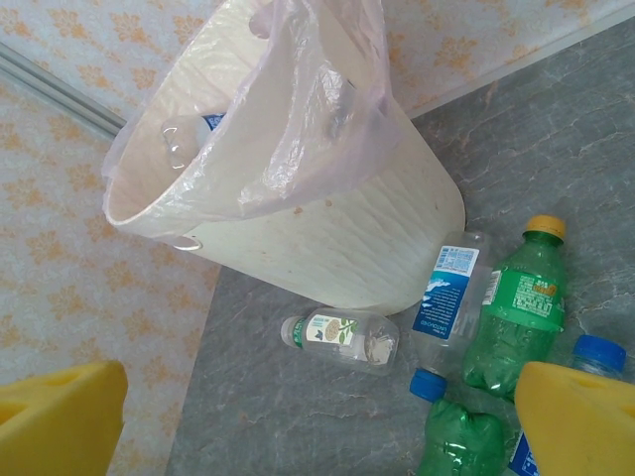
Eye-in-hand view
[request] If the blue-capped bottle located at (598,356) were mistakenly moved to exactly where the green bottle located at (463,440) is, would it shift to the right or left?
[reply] left
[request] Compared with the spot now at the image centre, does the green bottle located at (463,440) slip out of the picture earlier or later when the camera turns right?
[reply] later
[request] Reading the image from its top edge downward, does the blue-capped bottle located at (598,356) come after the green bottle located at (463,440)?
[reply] no
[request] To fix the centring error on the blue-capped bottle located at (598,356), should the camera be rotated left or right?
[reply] right
